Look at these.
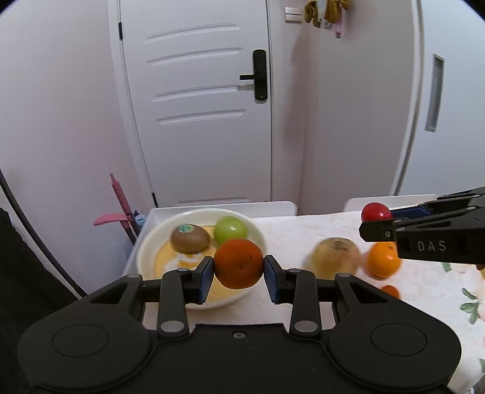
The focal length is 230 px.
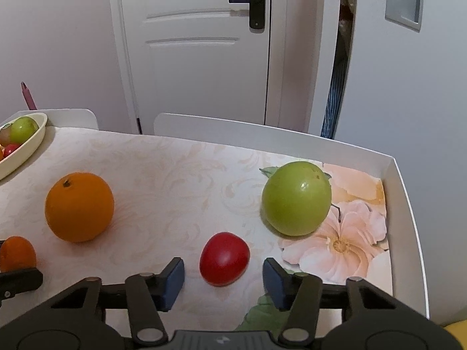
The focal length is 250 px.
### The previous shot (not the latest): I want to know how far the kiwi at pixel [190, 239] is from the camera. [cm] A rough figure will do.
About 34 cm.

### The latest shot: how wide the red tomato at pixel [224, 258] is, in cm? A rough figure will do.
About 3 cm, judging by the image.

